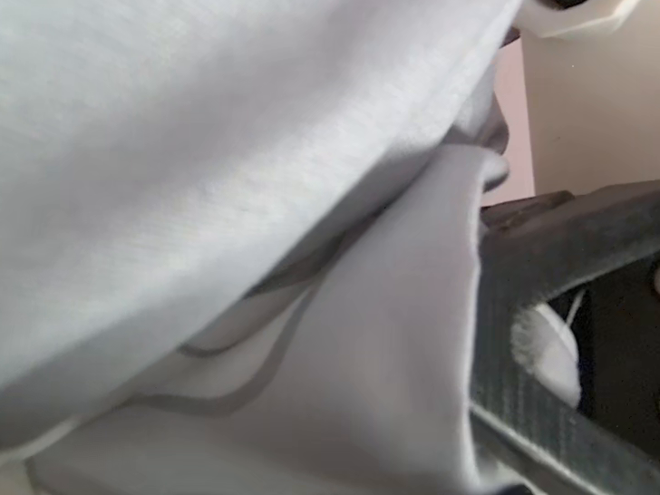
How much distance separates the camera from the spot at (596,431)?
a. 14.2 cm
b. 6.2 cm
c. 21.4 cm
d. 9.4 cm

d

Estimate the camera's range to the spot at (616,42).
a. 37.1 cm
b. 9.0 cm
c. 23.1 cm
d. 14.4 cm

d

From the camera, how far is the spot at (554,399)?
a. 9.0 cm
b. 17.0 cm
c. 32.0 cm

a

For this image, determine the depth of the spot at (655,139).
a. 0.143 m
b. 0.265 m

a

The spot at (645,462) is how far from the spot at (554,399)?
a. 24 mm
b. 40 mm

a

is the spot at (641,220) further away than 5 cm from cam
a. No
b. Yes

b

